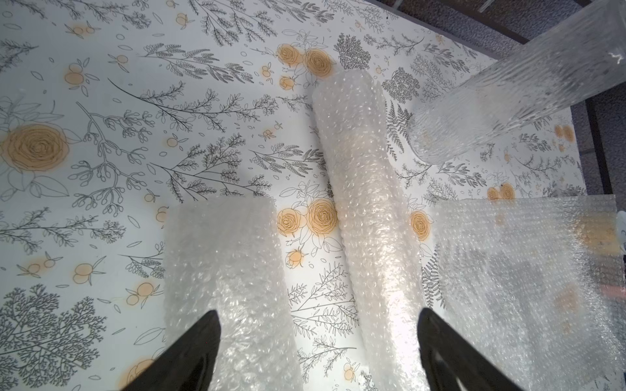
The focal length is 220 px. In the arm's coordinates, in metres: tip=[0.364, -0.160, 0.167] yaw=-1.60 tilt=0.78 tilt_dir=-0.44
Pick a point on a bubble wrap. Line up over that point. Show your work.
Bubble wrap: pixel (349, 99)
Spot straight below the gripper: (275, 287)
Offset right in the image ≈ 0.066 m
Offset up in the image ≈ 0.167 m
Image right, in the arm's axes = (cos(yaw), sin(yaw)) = (cos(-1.60), sin(-1.60)) = (-0.029, -1.000)
Image up, in the arm's axes = (-sin(yaw), cos(yaw)) = (1.000, -0.029)
Move = offset right * image right + offset up * image up = 0.066 * (-0.029, -1.000) + 0.167 * (1.000, -0.029) = (0.165, -0.071) m
Target = tip + move = (0.364, -0.160) + (0.165, -0.071) = (0.529, -0.231) m
Length of the move = sqrt(0.165^2 + (-0.071)^2) = 0.180 m
Lined up before moving (within 0.02 m)? 0.180 >= 0.02, so no
